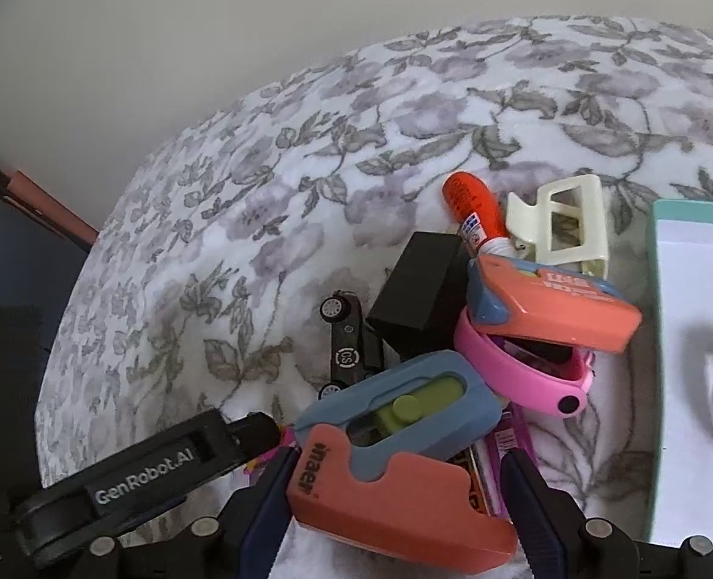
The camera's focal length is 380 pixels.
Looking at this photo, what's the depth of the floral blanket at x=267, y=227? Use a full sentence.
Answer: Relative to the camera, the floral blanket at x=267, y=227 sits at a depth of 30.3cm.
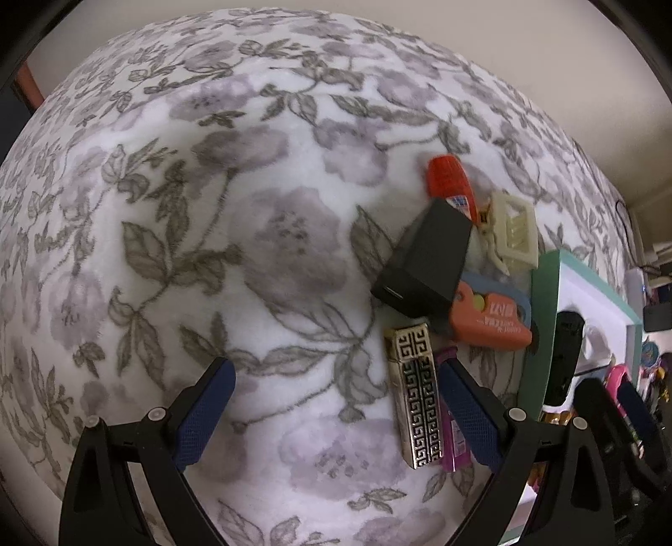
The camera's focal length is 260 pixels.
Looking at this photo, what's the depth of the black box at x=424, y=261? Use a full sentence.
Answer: Relative to the camera, the black box at x=424, y=261 sits at a depth of 10.4cm.
